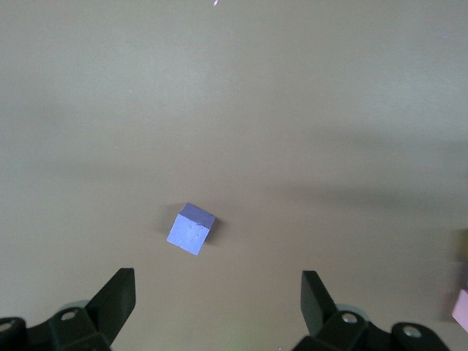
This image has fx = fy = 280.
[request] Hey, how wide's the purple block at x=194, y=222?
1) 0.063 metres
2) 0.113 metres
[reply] 1
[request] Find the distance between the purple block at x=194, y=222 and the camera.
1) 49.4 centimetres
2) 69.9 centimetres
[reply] 1
